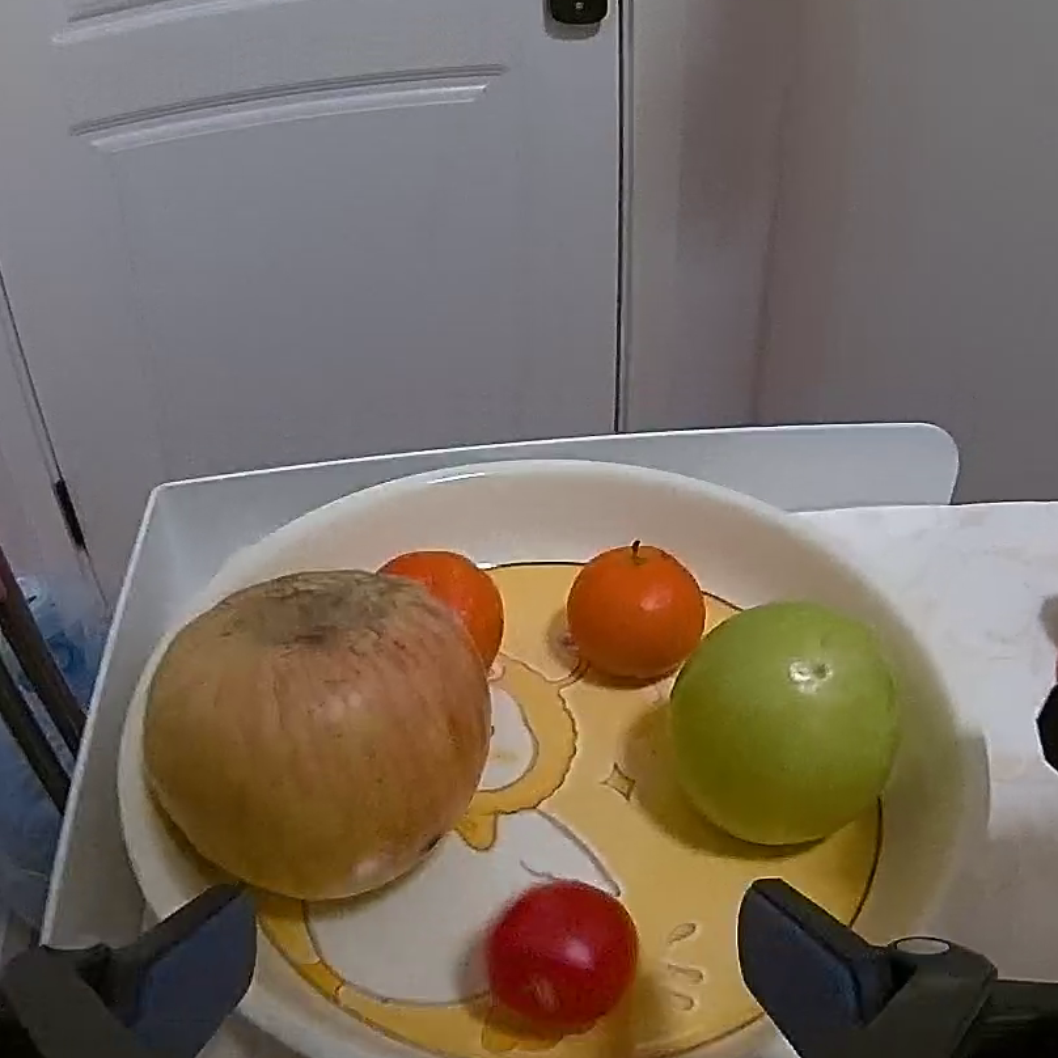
Q1. If a text caption were centered exactly between the big russet apple at column 322, row 733 and the smooth green apple at column 784, row 720, on which side of the caption would the smooth green apple at column 784, row 720 be: left or right?
A1. right

Q2. Would a robot that believes the small red tomato at column 561, row 957 is further left than the big russet apple at column 322, row 733 in this view be mistaken?
A2. yes

Q3. Is the statement that the small red tomato at column 561, row 957 outsizes the big russet apple at column 322, row 733 in real life untrue?
A3. yes

Q4. If a slot were just wide enough for the big russet apple at column 322, row 733 to pass through, could the small red tomato at column 561, row 957 pass through it too?
A4. yes

Q5. Should a gripper that must stay clear of the smooth green apple at column 784, row 720 avoid moving left from the small red tomato at column 561, row 957, as seen by the camera?
A5. no

